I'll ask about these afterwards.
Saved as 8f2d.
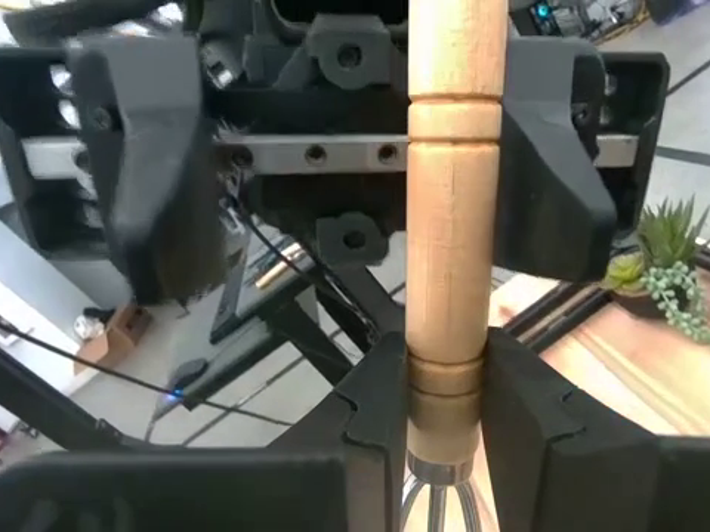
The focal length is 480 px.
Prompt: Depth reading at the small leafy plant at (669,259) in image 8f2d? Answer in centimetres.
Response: 51.1 centimeters

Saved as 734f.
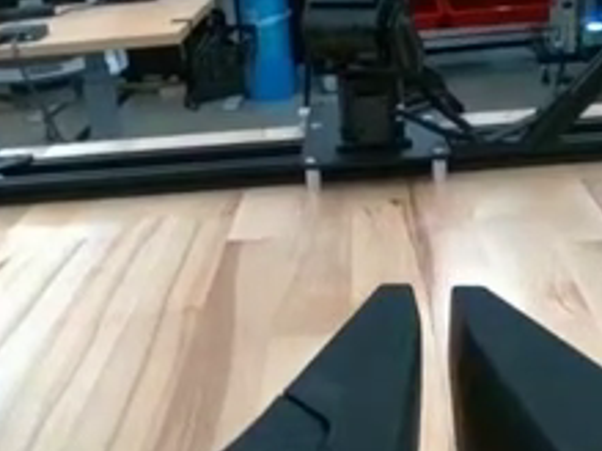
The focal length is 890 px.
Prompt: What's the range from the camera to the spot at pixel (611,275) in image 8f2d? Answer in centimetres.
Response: 56.0 centimeters

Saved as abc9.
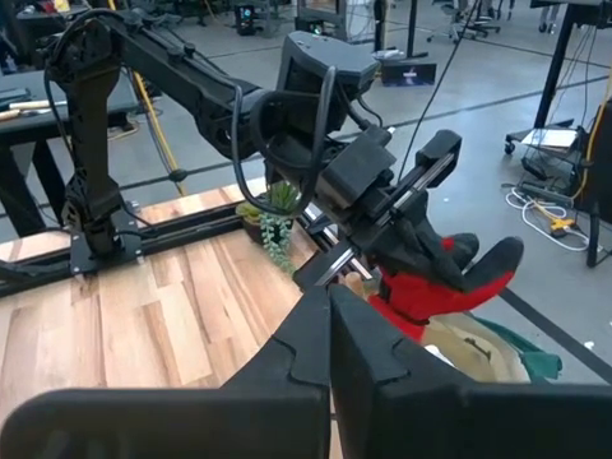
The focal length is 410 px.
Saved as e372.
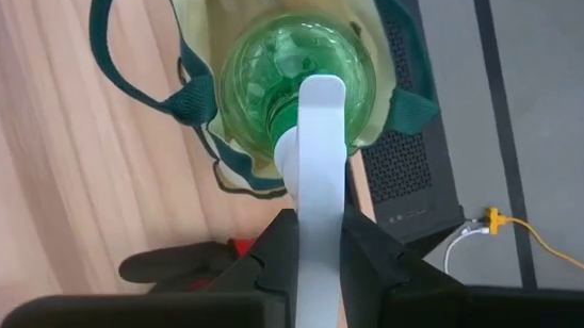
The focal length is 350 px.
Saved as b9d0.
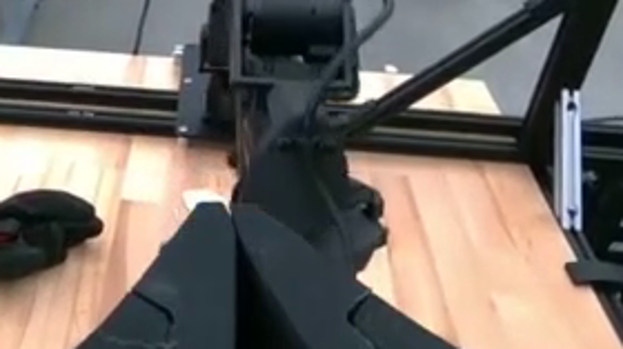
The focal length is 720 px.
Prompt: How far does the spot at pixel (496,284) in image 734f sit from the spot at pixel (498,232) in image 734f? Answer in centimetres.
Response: 8.7 centimeters

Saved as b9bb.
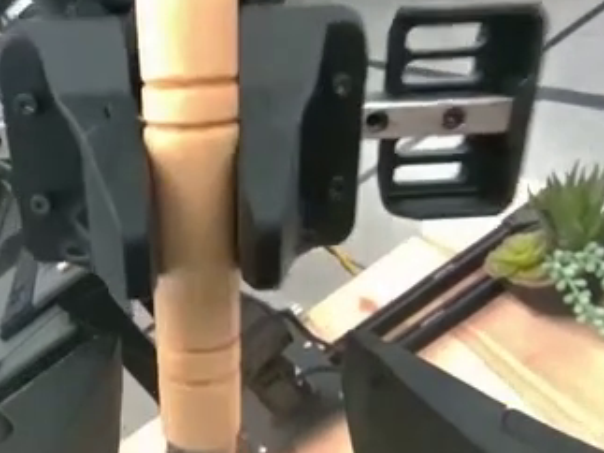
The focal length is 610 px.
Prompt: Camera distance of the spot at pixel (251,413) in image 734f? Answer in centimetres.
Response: 45.2 centimeters

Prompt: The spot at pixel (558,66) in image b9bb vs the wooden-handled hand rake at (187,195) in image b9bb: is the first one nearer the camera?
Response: no

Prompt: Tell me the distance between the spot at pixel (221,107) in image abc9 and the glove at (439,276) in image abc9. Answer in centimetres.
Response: 25.1 centimeters

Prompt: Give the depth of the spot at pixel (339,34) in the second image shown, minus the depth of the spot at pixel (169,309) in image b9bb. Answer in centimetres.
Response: 59.8 centimeters

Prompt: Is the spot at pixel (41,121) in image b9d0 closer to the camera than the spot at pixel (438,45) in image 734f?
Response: yes

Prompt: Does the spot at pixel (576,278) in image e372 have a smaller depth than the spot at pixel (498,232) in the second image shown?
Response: no

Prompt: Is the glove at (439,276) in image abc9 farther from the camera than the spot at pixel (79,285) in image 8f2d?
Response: no

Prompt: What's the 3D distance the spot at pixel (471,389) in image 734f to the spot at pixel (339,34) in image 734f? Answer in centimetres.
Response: 64.7 centimeters

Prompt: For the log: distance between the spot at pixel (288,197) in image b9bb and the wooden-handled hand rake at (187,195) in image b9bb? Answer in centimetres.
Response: 2.0 centimeters

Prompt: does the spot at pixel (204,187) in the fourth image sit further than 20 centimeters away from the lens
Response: yes

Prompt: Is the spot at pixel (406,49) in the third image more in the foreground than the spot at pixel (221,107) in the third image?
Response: no

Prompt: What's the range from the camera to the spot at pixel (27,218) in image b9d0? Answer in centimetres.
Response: 64.1 centimeters

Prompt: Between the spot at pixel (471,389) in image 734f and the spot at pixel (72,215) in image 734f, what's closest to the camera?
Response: the spot at pixel (471,389) in image 734f

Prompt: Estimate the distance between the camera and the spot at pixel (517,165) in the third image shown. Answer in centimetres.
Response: 283.8 centimeters

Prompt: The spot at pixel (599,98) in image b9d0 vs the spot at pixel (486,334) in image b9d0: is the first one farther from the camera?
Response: yes

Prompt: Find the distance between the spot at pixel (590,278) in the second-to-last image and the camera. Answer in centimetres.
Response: 78.3 centimeters

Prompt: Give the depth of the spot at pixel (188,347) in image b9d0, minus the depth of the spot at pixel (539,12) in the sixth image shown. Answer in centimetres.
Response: -10.9 centimeters

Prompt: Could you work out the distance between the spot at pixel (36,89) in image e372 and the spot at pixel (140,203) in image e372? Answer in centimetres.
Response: 13.3 centimeters

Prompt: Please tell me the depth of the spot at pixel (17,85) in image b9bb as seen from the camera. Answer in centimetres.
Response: 13.3 centimeters

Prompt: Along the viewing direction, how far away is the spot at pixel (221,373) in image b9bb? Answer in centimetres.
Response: 12.1 centimeters

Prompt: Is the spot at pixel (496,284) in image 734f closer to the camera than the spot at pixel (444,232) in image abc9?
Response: yes

